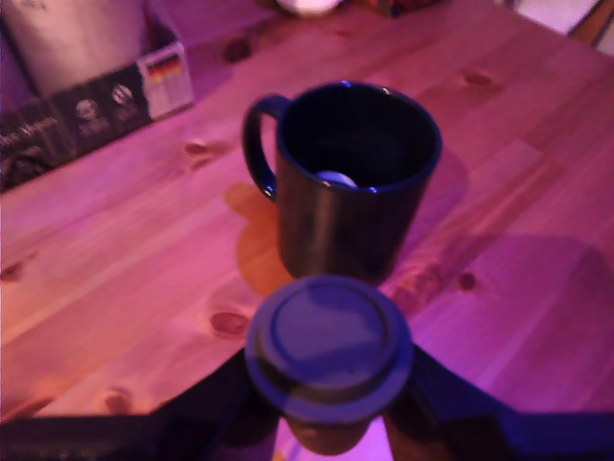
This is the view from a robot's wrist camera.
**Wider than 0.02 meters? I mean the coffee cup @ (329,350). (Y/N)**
Y

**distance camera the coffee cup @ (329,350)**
It's 8.7 centimeters away.

